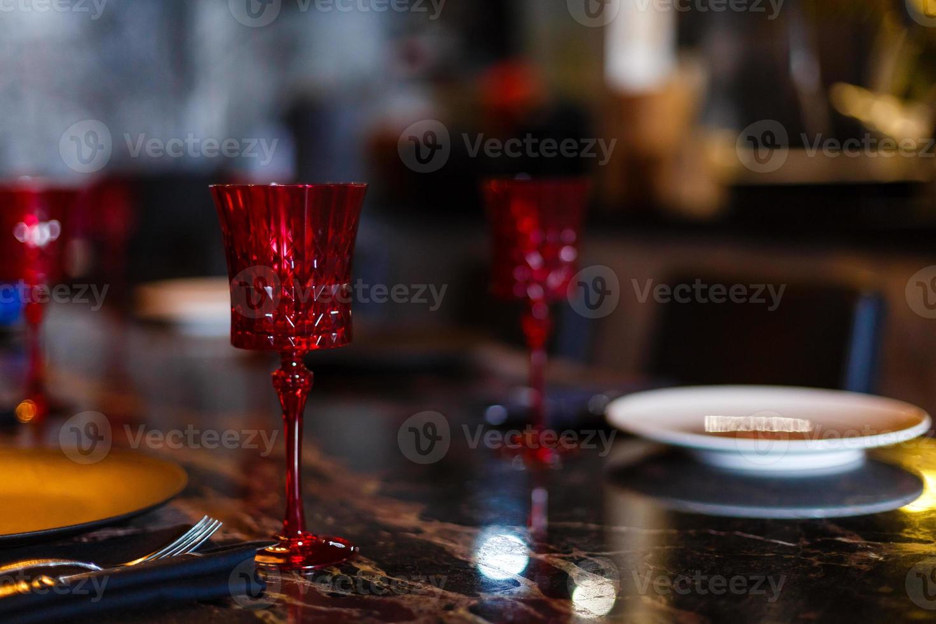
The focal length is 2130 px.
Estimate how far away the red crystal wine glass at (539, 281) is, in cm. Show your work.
Edges: (536, 179), (536, 460)
Real size ≈ 19.1 cm
Size in pixels = 460 − 179 = 281 px
Distance = focal length × real size / size in pixels = 2130 × 19.1 / 281 = 144.8 cm
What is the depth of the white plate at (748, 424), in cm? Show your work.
Edges: (604, 414), (931, 426)
Real size ≈ 21.9 cm
Size in pixels = √((931 − 604)² + (426 − 414)²) = 327 px
Distance = focal length × real size / size in pixels = 2130 × 21.9 / 327 = 142.7 cm
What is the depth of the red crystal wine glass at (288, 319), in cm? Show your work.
Edges: (288, 185), (296, 569)
Real size ≈ 20.7 cm
Size in pixels = √((296 − 288)² + (569 − 185)²) = 384 px
Distance = focal length × real size / size in pixels = 2130 × 20.7 / 384 = 114.8 cm
